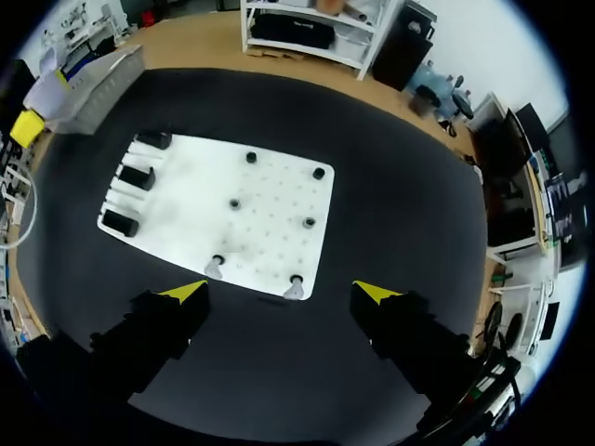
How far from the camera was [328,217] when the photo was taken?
8.70 inches

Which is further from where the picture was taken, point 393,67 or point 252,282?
point 393,67

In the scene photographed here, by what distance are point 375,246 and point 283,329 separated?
0.142m

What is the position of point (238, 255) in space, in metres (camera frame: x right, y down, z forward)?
(-0.049, 0.040, 0.194)

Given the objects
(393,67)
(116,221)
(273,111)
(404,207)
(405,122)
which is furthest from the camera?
(393,67)

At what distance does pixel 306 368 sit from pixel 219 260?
15.6cm

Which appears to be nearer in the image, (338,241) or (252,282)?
(252,282)

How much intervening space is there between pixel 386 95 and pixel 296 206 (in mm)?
1849

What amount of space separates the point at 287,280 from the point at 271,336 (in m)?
0.066

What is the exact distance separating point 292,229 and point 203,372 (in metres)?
0.202

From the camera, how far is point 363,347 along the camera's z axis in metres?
0.184

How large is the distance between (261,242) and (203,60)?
6.520 feet

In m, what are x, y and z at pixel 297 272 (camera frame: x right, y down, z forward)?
(0.012, 0.058, 0.196)

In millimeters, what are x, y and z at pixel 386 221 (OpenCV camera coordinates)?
(127, 7, 229)

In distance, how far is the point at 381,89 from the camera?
4.600ft

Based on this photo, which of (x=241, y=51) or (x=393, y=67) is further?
(x=241, y=51)

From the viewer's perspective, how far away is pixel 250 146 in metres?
0.230

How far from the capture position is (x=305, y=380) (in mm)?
168

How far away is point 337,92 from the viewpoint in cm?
28.7

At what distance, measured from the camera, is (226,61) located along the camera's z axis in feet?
4.260

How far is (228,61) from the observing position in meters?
1.299

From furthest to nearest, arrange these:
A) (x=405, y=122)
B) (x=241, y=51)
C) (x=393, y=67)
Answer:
(x=241, y=51) → (x=393, y=67) → (x=405, y=122)

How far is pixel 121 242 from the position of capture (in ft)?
0.602
